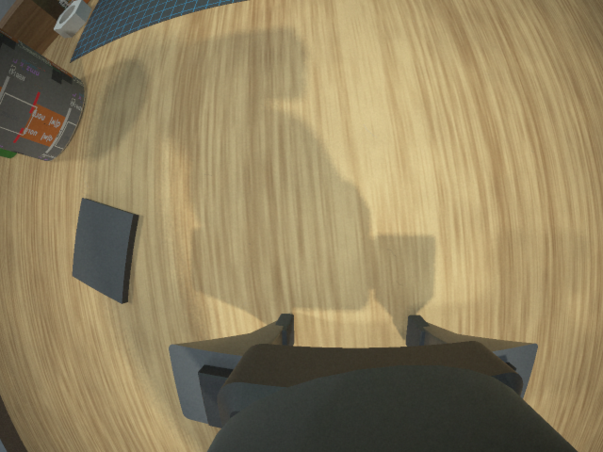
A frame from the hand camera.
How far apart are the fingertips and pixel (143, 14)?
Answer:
283 millimetres.
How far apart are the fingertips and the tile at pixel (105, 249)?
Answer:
155 millimetres.
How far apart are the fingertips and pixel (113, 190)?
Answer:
168 millimetres.
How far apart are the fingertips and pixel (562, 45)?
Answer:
279 millimetres.
